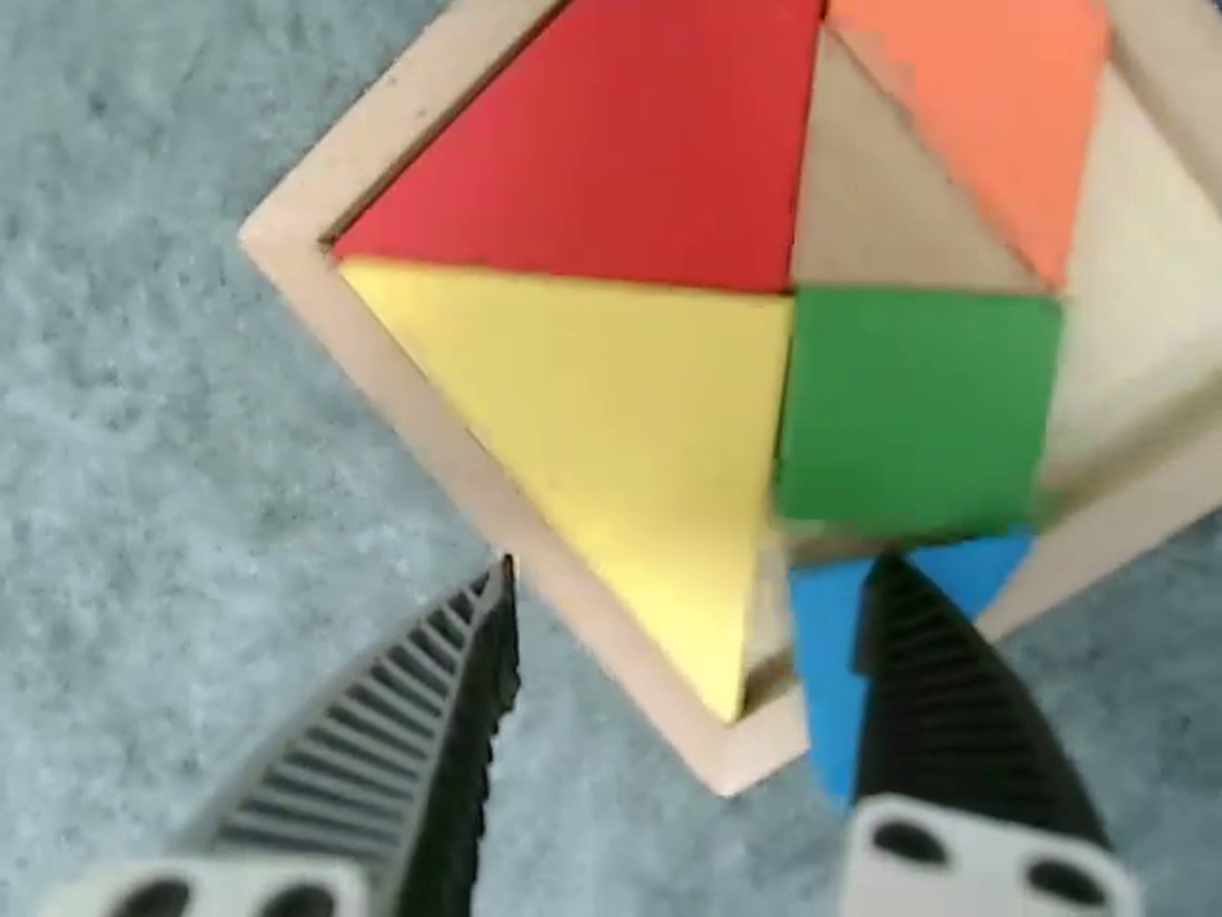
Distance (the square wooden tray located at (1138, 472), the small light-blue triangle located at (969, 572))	1 inch
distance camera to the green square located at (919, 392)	5 inches
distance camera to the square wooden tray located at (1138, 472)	5 inches
